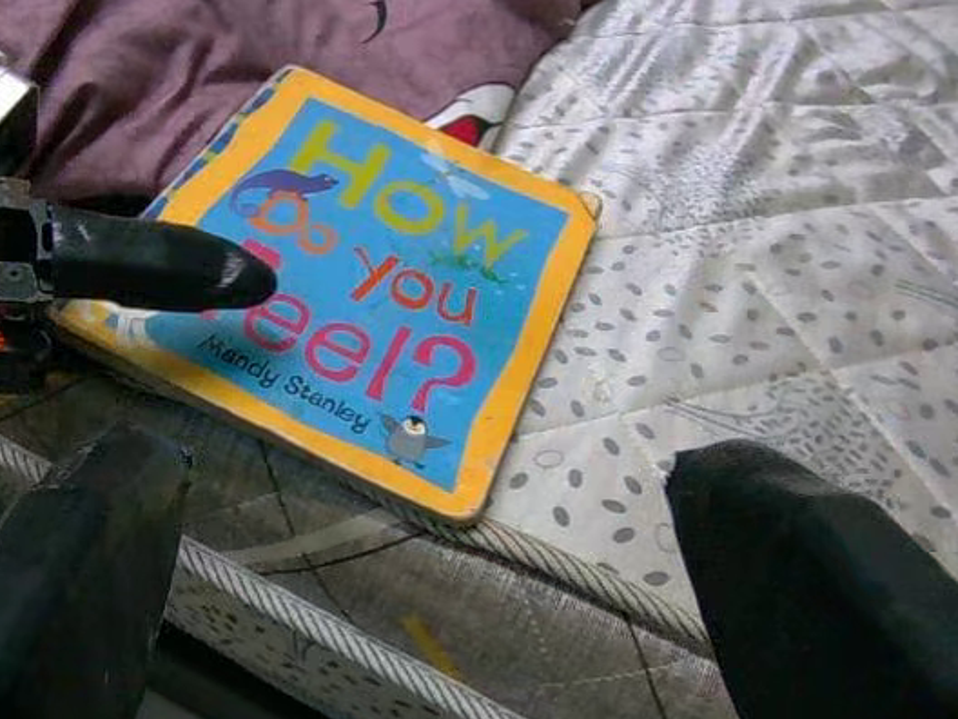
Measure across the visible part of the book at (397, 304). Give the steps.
Physical size ≈ 16.8 cm
Edge pixels: (160, 198), (536, 366)
Size in the image = sqrt((536 - 160)^2 + (366 - 198)^2) = 412 px
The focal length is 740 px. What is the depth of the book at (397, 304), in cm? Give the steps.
Distance = focal length * physical size / size in the image = 740 * 16.8 / 412 = 30.2 cm
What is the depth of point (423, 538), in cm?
25.4
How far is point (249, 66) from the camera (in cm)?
34.6
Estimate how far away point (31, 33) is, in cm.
29.4
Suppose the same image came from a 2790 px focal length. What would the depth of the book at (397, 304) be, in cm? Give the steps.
Distance = focal length * physical size / size in the image = 2790 * 16.8 / 412 = 113.8 cm
